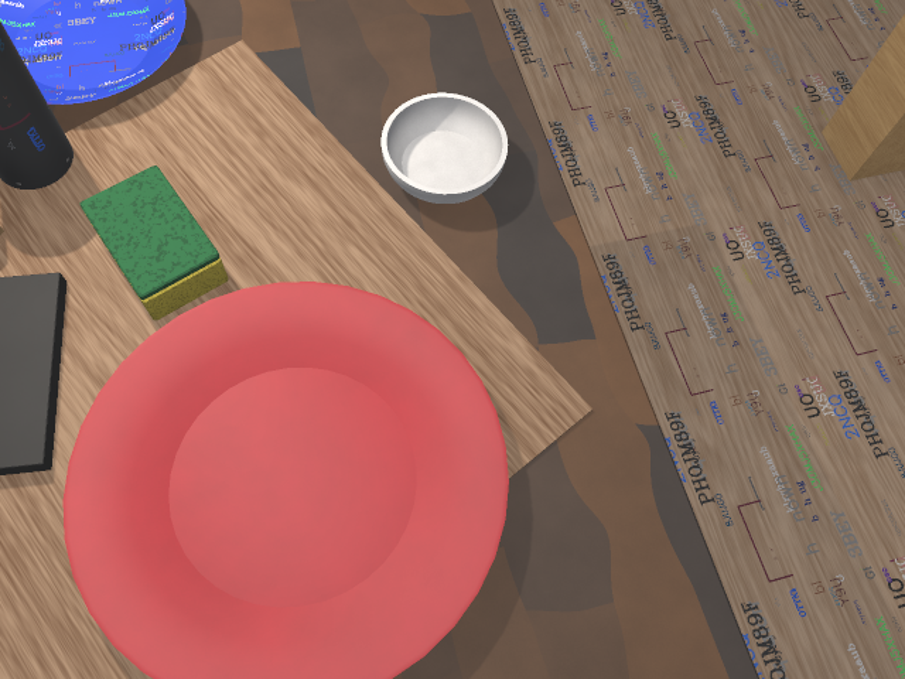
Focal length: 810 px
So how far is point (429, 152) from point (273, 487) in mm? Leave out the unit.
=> 270
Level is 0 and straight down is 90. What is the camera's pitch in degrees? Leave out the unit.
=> 64
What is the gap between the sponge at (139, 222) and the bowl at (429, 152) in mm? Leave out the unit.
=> 131
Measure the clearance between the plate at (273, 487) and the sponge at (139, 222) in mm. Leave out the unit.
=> 15
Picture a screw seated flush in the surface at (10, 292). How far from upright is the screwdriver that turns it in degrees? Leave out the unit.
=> 0
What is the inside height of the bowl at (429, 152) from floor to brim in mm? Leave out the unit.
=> 24
